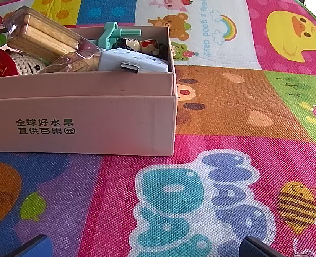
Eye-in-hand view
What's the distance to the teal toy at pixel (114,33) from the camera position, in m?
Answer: The camera is 0.334 m from the teal toy at pixel (114,33).
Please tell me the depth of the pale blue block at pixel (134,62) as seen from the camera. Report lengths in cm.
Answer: Its depth is about 19.5 cm.
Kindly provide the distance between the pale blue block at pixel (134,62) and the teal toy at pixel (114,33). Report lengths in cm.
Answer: That's roughly 16.1 cm.
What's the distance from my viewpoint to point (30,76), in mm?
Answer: Estimated at 191 mm.
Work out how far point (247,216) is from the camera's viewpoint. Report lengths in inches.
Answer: Depth: 6.7 in.
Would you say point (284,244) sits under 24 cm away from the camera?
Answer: yes
